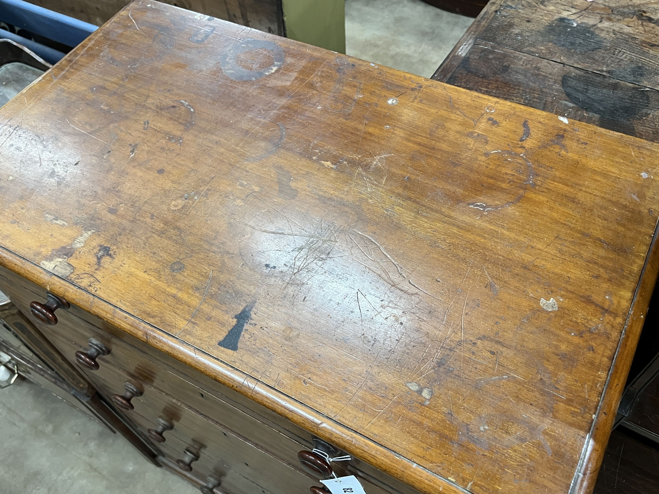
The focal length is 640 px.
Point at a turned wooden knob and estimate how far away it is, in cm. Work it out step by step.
Position in the image: (48, 309)
Edges: (32, 315), (66, 301)
Span in pixels = √((66 − 32)² + (315 − 301)²) = 37 px
True span ≈ 5.0 cm
Depth = focal length × true span / span in pixels = 640 × 5.0 / 37 = 86.5 cm
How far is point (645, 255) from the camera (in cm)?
76.5
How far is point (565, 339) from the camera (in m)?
0.716
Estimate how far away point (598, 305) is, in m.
0.736
